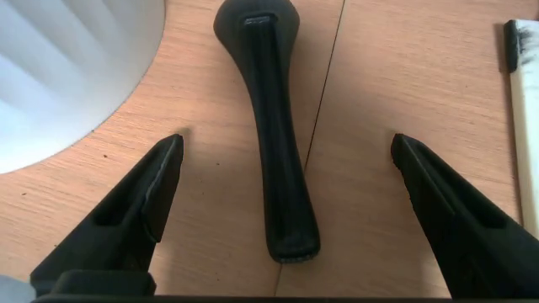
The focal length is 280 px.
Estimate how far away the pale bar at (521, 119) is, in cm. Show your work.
Actual span ≈ 10.2 cm
Edge pixels: (521, 20), (521, 215)
Span in the image = 215 − 20 = 195 px
Distance = focal length × actual span ÷ span in the image = 280 × 10.2 ÷ 195 = 14.6 cm
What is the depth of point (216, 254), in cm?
13.2
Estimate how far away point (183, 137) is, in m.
0.14
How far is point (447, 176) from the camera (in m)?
0.10
